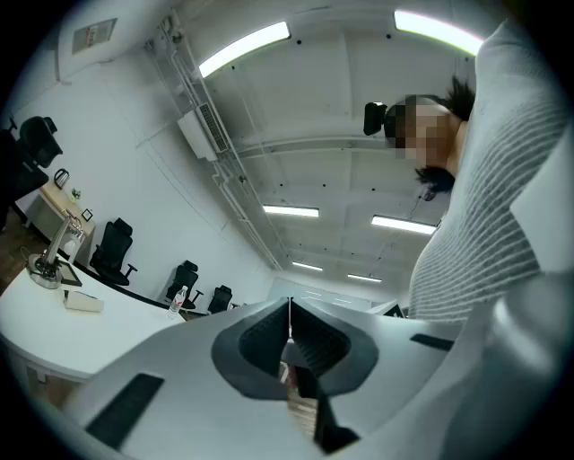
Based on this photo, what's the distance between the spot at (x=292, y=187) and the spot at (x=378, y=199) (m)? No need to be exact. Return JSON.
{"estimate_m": 1.95}

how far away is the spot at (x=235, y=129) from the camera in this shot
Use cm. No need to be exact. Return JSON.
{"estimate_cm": 216}

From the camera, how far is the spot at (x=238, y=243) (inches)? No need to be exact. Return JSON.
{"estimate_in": 154}

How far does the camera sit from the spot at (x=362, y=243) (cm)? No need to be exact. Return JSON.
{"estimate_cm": 380}

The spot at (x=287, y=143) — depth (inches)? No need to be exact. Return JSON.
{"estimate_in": 87}

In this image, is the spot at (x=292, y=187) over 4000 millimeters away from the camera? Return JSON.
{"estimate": false}

